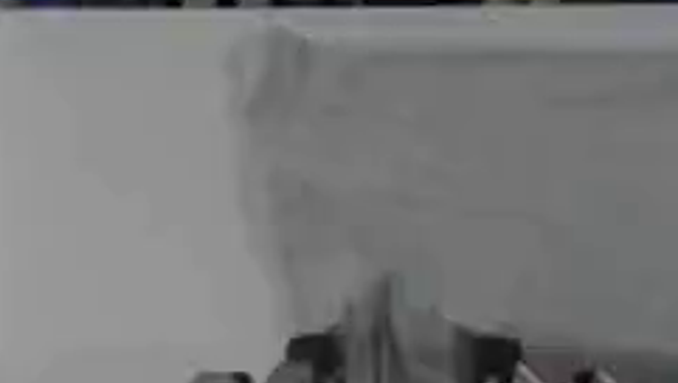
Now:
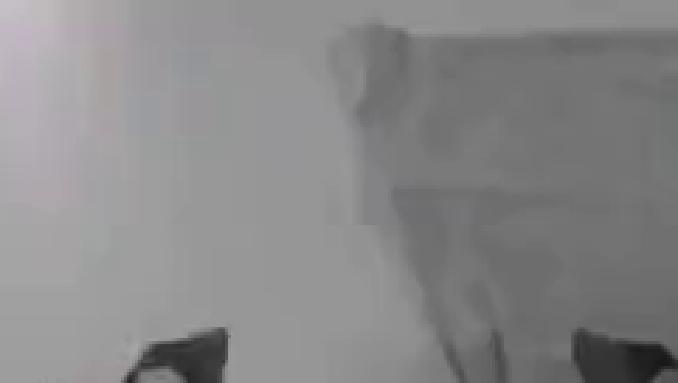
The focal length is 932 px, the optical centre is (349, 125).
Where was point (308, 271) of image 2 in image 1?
out of view
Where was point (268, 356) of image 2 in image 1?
out of view
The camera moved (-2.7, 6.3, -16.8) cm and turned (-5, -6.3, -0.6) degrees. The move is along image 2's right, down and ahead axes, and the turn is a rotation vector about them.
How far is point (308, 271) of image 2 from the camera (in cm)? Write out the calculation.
Same point in image 1: out of view, so can't triangulate
Depth by eye ≈ 36.0 cm
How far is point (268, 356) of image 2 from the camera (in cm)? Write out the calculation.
Same point in image 1: out of view, so can't triangulate
Depth by eye ≈ 32.7 cm
